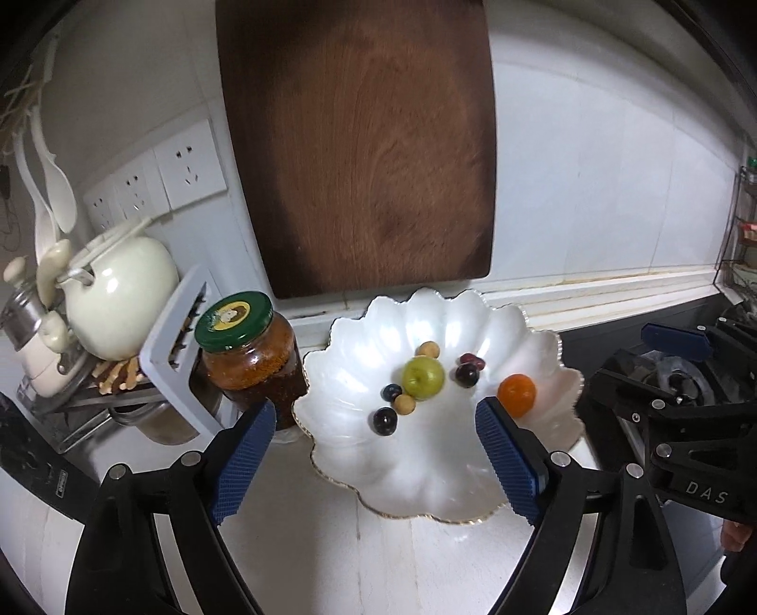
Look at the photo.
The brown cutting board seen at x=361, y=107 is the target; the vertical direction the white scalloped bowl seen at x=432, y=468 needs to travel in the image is up.
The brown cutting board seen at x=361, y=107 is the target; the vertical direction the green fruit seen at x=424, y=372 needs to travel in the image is up.
